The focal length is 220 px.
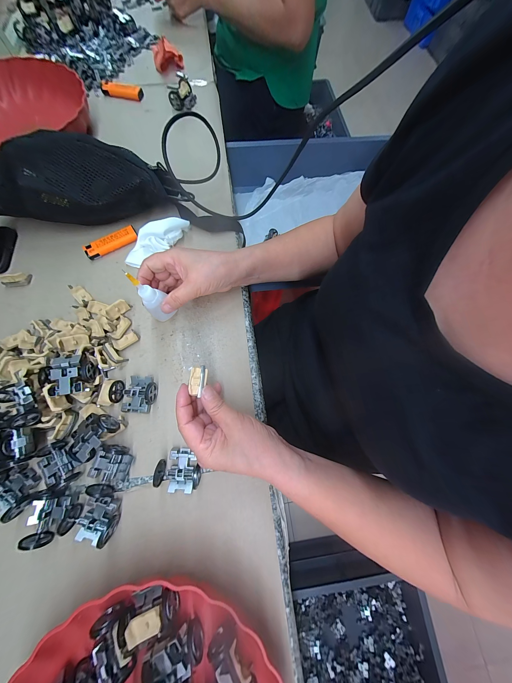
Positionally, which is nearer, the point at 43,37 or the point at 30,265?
the point at 30,265

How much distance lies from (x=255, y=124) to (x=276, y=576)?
1.023 m

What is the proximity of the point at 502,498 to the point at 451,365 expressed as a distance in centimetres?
8.0

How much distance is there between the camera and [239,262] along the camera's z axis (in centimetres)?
27.7

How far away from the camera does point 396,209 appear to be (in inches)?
6.69

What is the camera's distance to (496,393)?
12.7 cm

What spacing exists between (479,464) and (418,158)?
0.696 feet

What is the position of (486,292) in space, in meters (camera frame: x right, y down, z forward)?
(0.140, -0.030, 0.131)

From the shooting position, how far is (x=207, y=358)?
0.982 ft

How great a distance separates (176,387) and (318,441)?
0.204 m

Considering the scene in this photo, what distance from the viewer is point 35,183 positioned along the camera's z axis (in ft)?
0.917

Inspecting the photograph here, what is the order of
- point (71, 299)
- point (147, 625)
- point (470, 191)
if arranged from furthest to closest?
point (71, 299) > point (147, 625) > point (470, 191)

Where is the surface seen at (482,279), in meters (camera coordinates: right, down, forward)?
(0.138, -0.038, 0.132)

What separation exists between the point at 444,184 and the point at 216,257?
0.215 metres

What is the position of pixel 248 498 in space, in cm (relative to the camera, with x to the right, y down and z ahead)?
(-0.9, 18.4, 25.4)

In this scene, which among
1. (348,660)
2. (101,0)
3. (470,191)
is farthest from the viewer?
(348,660)

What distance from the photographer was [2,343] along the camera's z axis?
0.283m

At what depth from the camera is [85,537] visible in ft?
0.769

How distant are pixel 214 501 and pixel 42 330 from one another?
0.316 m

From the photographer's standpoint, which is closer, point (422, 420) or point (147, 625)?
point (422, 420)

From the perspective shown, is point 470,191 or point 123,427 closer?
point 470,191

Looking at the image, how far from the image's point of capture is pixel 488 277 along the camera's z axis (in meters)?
0.130

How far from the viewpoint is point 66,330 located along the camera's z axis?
29.7 cm
